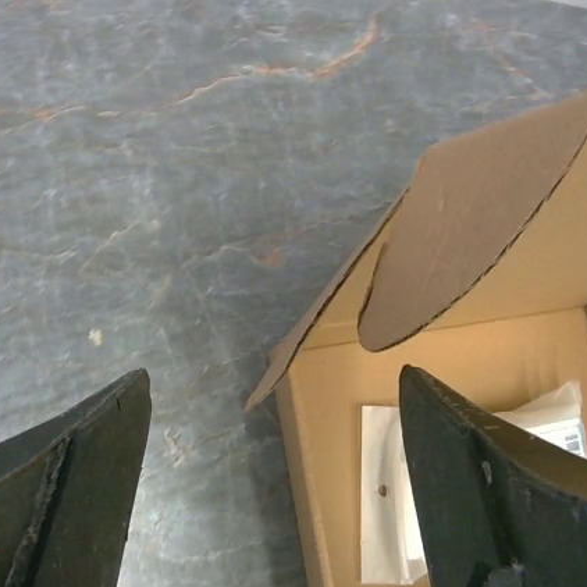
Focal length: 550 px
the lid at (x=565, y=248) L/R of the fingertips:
Right
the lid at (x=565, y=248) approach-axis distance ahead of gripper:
10.6 centimetres
